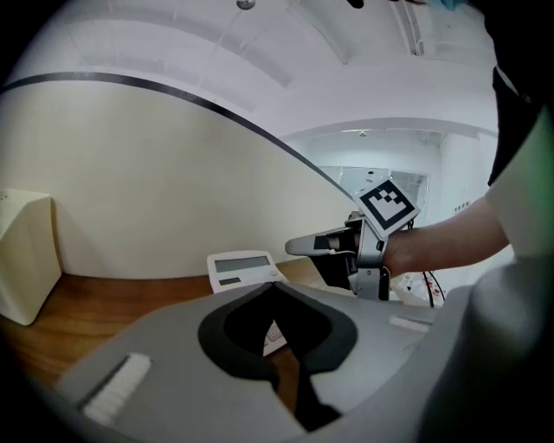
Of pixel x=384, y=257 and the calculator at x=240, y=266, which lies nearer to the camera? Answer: pixel x=384, y=257
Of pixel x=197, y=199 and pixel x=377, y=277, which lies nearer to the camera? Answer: pixel x=377, y=277
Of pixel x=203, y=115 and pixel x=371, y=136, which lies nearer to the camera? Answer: pixel x=203, y=115
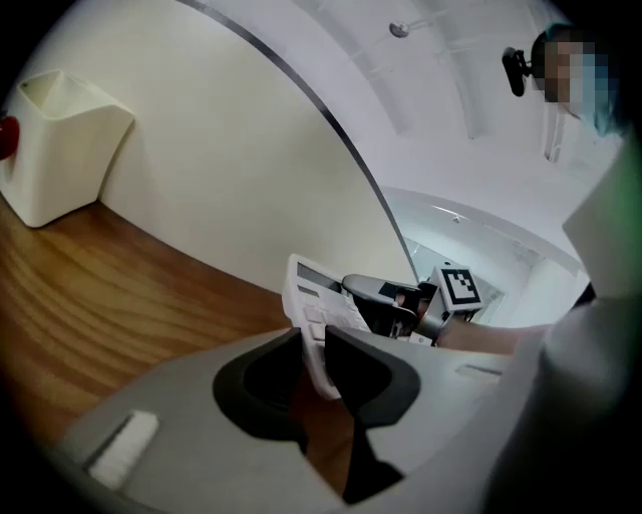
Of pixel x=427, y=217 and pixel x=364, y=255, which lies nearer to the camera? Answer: pixel x=364, y=255
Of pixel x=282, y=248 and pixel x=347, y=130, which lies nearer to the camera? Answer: pixel x=282, y=248
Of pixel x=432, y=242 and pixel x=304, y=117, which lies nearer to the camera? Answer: pixel x=304, y=117
